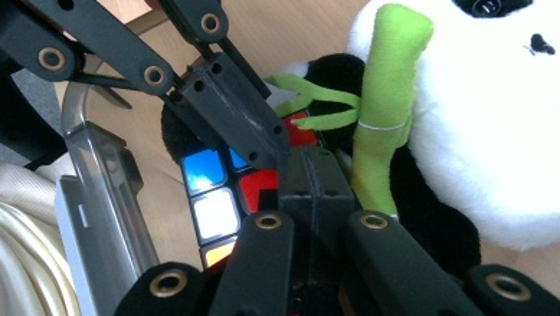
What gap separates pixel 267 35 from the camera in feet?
0.898

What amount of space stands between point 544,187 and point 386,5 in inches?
3.39

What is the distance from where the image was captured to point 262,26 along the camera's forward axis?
277 millimetres

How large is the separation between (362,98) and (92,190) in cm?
10.7

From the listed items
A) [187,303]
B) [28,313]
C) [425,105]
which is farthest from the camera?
[28,313]

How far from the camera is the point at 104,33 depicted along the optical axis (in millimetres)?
76

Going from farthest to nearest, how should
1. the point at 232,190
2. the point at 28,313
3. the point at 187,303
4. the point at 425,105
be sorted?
the point at 28,313
the point at 425,105
the point at 232,190
the point at 187,303

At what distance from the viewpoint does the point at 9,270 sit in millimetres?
247

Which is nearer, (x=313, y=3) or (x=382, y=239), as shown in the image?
(x=382, y=239)

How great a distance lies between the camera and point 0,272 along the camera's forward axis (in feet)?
0.803

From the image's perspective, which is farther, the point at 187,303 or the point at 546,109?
the point at 546,109

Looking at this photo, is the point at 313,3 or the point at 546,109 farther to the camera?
the point at 313,3

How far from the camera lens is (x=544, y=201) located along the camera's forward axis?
0.114m

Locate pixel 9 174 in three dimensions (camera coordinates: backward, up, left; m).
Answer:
(-0.314, -0.017, 0.281)

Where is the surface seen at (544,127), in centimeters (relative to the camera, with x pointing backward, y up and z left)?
(-11.0, 1.1, -9.2)

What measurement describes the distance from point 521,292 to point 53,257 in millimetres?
324

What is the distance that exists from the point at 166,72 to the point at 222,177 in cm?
3.7

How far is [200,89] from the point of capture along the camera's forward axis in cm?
7.5

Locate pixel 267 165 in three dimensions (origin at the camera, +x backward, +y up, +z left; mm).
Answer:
(-89, -2, 4)

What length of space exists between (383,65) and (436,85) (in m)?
0.030

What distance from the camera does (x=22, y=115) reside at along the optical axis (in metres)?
0.422

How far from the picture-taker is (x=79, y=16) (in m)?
0.073
